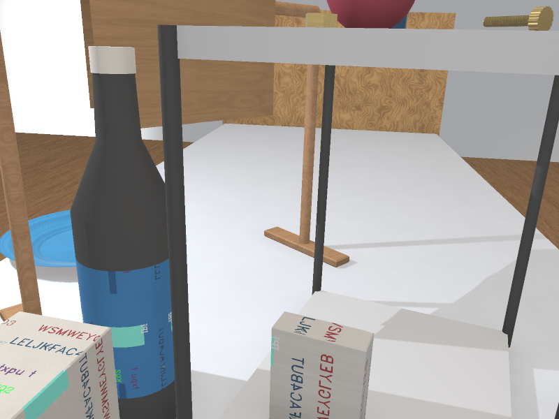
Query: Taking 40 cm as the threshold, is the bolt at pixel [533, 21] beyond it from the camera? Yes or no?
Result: No.
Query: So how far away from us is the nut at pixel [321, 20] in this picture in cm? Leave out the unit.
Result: 25.5
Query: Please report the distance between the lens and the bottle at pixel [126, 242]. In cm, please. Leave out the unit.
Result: 33.5
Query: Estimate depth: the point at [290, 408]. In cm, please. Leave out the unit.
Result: 37.9
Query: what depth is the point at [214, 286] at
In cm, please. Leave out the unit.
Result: 63.8
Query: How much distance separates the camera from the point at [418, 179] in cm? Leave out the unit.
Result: 120.6
